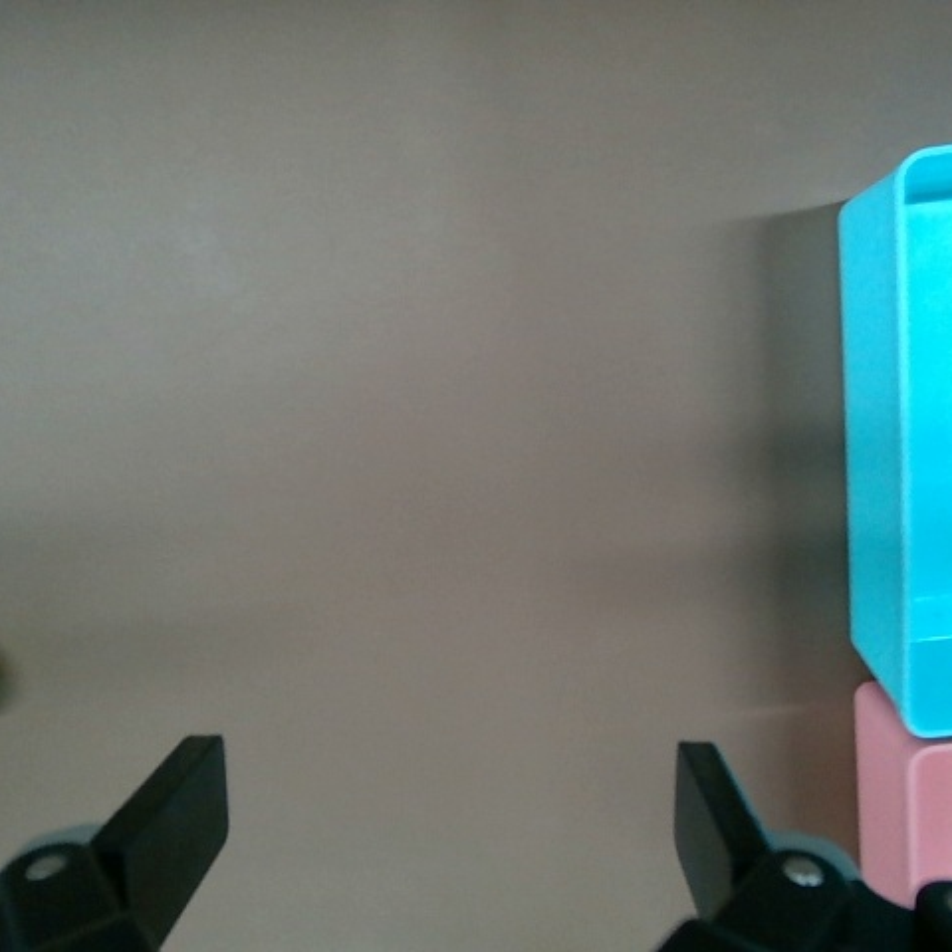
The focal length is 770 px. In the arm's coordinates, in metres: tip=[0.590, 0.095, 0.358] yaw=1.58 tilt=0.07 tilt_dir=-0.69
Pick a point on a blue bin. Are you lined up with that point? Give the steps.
Blue bin: at (881, 496)
Where the gripper would land: (512, 479)
Gap right in the image: about 0.213 m
Gap up in the image: about -0.001 m
Image right, in the arm's axes = (cos(yaw), sin(yaw)) = (cos(1.58), sin(1.58)) = (-0.009, 1.000)
Image up, in the arm's axes = (-sin(yaw), cos(yaw)) = (-1.000, -0.009)
Move = gap right * image right + gap up * image up = 0.213 * (-0.009, 1.000) + (-0.001) * (-1.000, -0.009) = (-0.001, 0.213) m
New position = tip + move = (0.590, 0.095) + (-0.001, 0.213) = (0.589, 0.308) m
Distance to move = sqrt((-0.001)^2 + 0.213^2) = 0.213 m
Lined up (within 0.02 m)? 0.213 >= 0.02, so no
